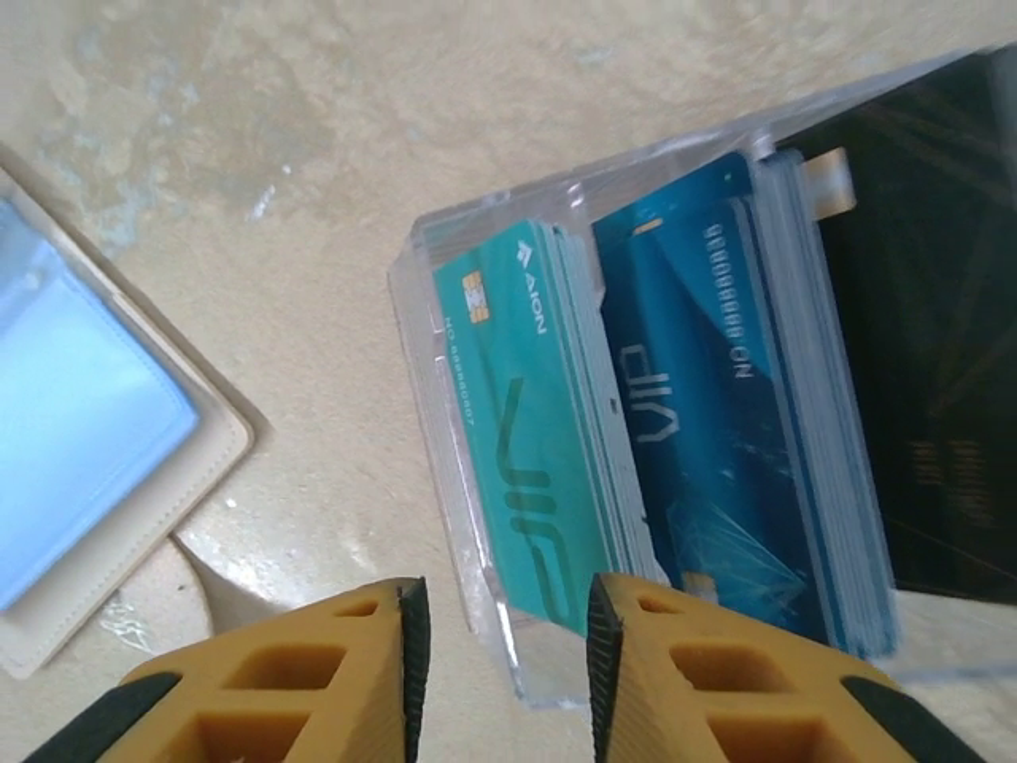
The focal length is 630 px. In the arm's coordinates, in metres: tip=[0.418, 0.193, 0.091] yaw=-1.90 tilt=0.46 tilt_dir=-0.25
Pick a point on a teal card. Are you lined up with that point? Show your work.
Teal card: pixel (517, 445)
Where the gripper would land: (518, 527)
Gap right in the image ≈ 0.000 m
Gap up in the image ≈ 0.018 m
Image right, in the arm's axes = (cos(yaw), sin(yaw)) = (cos(-1.90), sin(-1.90)) = (-0.323, -0.946)
Image up, in the arm's axes = (-sin(yaw), cos(yaw)) = (0.946, -0.323)
Move = gap right × image right + gap up × image up = 0.000 × (-0.323, -0.946) + 0.018 × (0.946, -0.323) = (0.017, -0.006) m
New position = tip + move = (0.418, 0.193) + (0.017, -0.006) = (0.435, 0.187) m
Length of the move = √(0.017² + (-0.006)²) = 0.018 m
Lined up (within 0.02 m)? 0.018 < 0.02, so yes
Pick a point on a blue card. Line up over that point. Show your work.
Blue card: pixel (699, 429)
Where the gripper would land: (518, 527)
Gap right in the image ≈ 0.035 m
Gap up in the image ≈ 0.024 m
Image right, in the arm's axes = (cos(yaw), sin(yaw)) = (cos(-1.90), sin(-1.90)) = (-0.323, -0.946)
Image up, in the arm's axes = (-sin(yaw), cos(yaw)) = (0.946, -0.323)
Move = gap right × image right + gap up × image up = 0.035 × (-0.323, -0.946) + 0.024 × (0.946, -0.323) = (0.011, -0.041) m
New position = tip + move = (0.418, 0.193) + (0.011, -0.041) = (0.429, 0.152) m
Length of the move = √(0.011² + (-0.041)²) = 0.042 m
Already lined up (within 0.02 m)? 0.042 ≥ 0.02, so no
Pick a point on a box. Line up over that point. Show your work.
Box: pixel (461, 286)
Where the gripper would land: (518, 527)
Gap right in the image ≈ -0.013 m
Gap up in the image ≈ 0.054 m
Image right, in the arm's axes = (cos(yaw), sin(yaw)) = (cos(-1.90), sin(-1.90)) = (-0.323, -0.946)
Image up, in the arm's axes = (-sin(yaw), cos(yaw)) = (0.946, -0.323)
Move = gap right × image right + gap up × image up = -0.013 × (-0.323, -0.946) + 0.054 × (0.946, -0.323) = (0.055, -0.005) m
New position = tip + move = (0.418, 0.193) + (0.055, -0.005) = (0.473, 0.188) m
Length of the move = √(0.055² + (-0.005)²) = 0.055 m
Already lined up (within 0.02 m)? 0.055 ≥ 0.02, so no
